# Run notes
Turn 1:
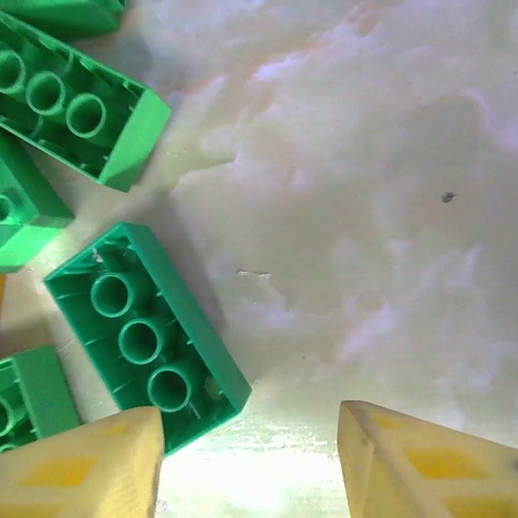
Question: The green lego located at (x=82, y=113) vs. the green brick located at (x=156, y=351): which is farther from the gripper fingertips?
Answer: green lego

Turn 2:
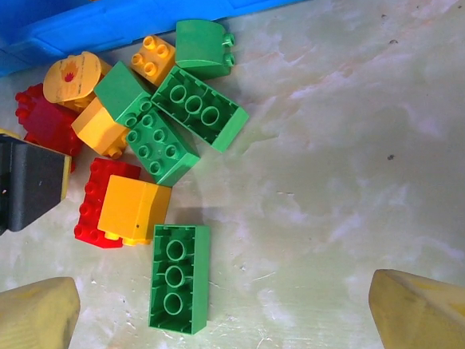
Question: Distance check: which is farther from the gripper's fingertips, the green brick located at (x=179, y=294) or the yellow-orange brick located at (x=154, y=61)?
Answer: yellow-orange brick

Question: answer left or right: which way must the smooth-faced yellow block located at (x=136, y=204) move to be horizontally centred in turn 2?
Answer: right

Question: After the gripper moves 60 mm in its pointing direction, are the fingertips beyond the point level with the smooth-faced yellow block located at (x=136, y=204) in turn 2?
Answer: No

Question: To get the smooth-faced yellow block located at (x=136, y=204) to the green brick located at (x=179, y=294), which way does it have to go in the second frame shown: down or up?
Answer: down

